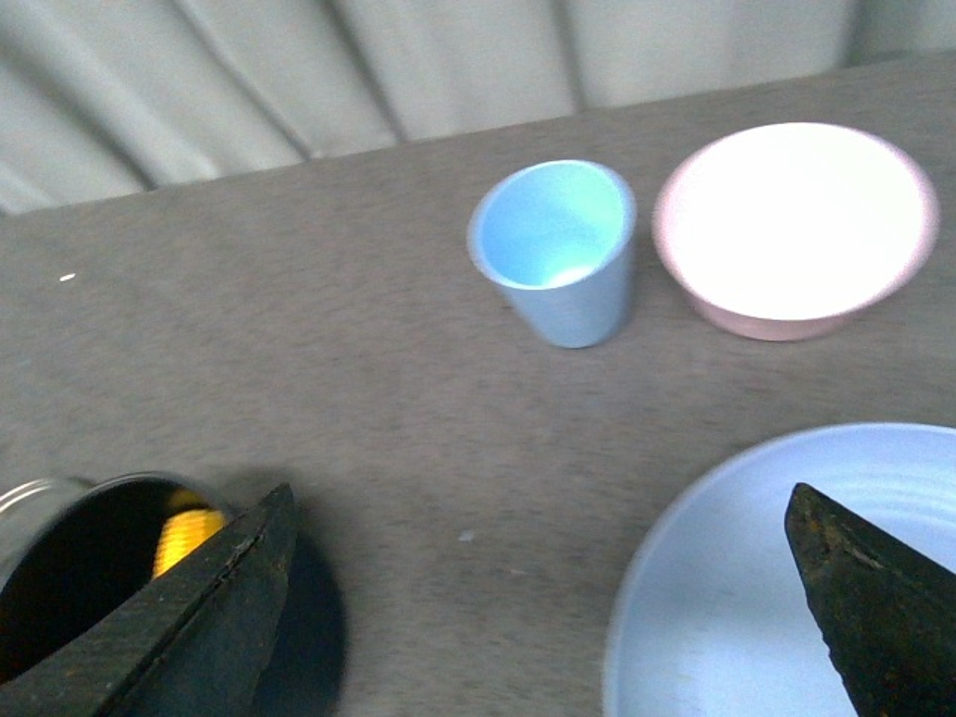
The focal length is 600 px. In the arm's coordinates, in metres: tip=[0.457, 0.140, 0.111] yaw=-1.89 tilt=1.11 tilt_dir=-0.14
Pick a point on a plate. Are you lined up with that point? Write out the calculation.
Plate: pixel (714, 635)
Where the gripper would land if lowered straight down: (641, 640)
Error right in the picture ~ 0.031 m
Error up in the picture ~ 0.002 m
Picture right, in the arm's axes = (cos(yaw), sin(yaw)) = (cos(-1.89), sin(-1.89)) = (-0.314, -0.949)
Picture up, in the arm's axes = (-sin(yaw), cos(yaw)) = (0.949, -0.314)
Move = error right * picture right + error up * picture up = 0.031 * (-0.314, -0.949) + 0.002 * (0.949, -0.314) = (-0.008, -0.030) m
New position = tip + move = (0.457, 0.140) + (-0.008, -0.030) = (0.449, 0.110) m
Distance to move = sqrt((-0.008)**2 + (-0.030)**2) = 0.031 m
Lined up (within 0.02 m)? 0.031 >= 0.02, so no
